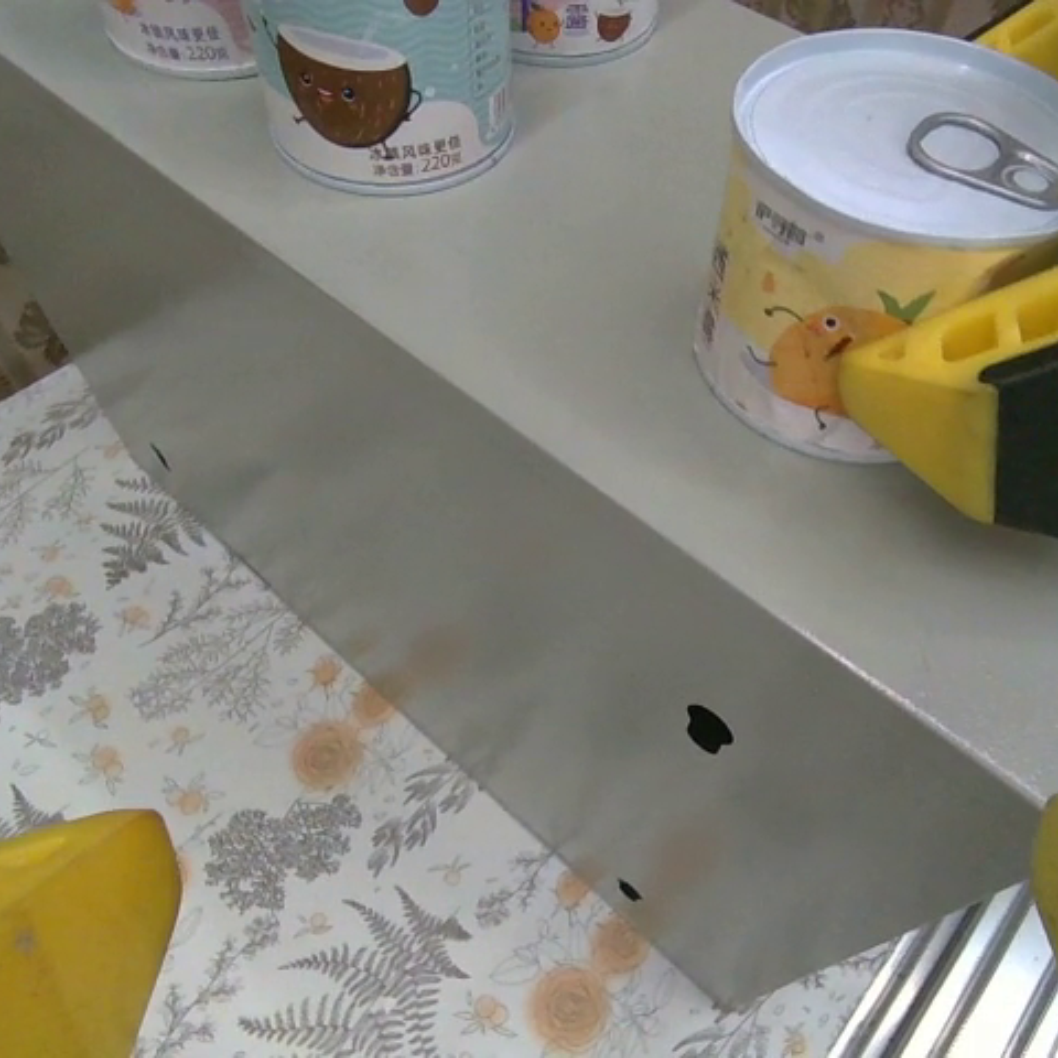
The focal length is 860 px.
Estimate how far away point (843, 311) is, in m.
0.165
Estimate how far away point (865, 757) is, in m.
0.187
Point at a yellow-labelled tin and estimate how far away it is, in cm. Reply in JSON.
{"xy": [915, 170], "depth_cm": 16.3}
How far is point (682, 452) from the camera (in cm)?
19.9
